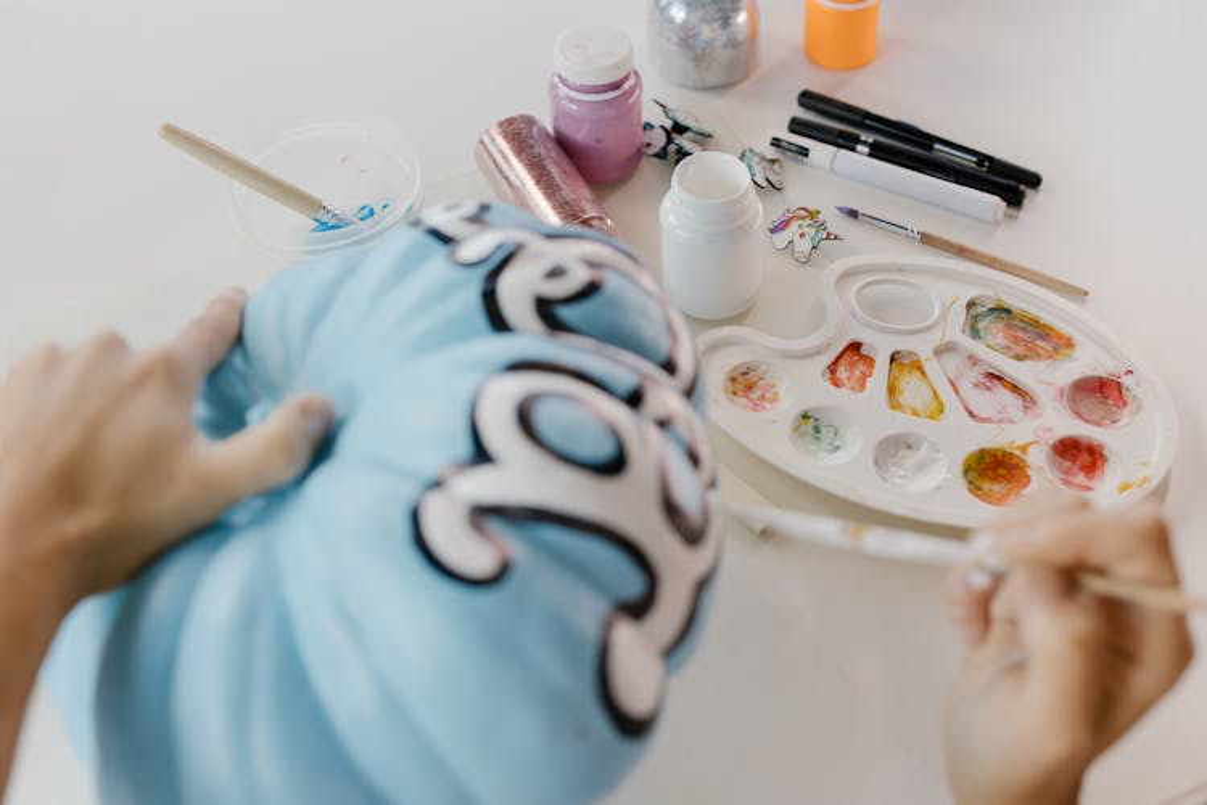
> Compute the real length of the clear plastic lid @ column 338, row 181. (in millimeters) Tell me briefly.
close to 102 mm
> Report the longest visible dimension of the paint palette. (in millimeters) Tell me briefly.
Maybe 217 mm.
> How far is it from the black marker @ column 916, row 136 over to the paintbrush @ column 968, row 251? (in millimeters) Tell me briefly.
Roughly 87 mm in a straight line.
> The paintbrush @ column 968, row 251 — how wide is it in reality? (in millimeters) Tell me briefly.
5 mm wide.
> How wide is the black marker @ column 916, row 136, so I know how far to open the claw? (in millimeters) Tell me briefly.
Looks like 10 mm.
